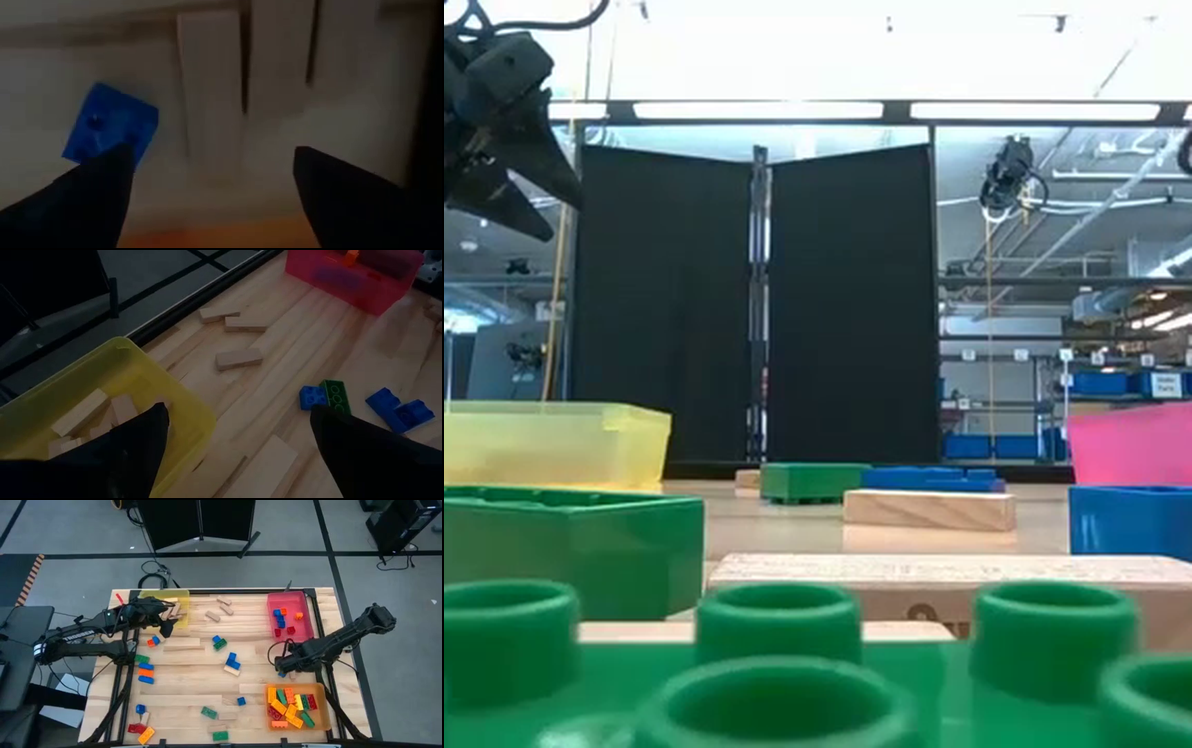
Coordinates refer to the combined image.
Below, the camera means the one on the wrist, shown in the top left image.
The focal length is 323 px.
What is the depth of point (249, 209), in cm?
17.6
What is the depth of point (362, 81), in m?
0.152
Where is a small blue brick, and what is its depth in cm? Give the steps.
Location: (110, 122)
Edges: (77, 117), (147, 146)
Size in the image = √((147 − 77)² + (146 − 117)²) = 76 px
Actual size ≈ 3.2 cm
Distance from the camera = focal length × actual size / size in the image = 323 × 3.2 / 76 = 13.6 cm
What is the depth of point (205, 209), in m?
0.174
